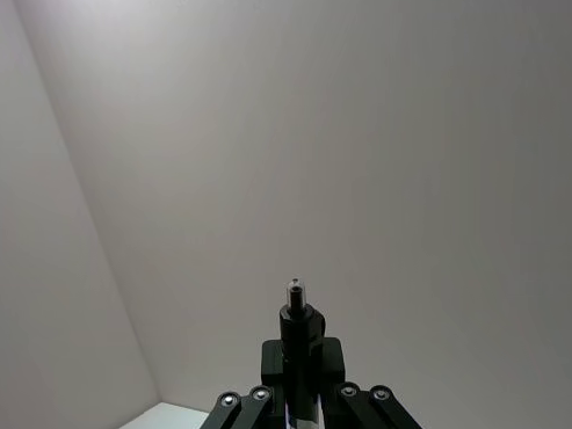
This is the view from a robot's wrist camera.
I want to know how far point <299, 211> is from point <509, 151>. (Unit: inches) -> around 10.0 inches
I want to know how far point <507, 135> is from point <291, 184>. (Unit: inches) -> around 10.0 inches
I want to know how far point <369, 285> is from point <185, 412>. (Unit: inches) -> around 23.3 inches
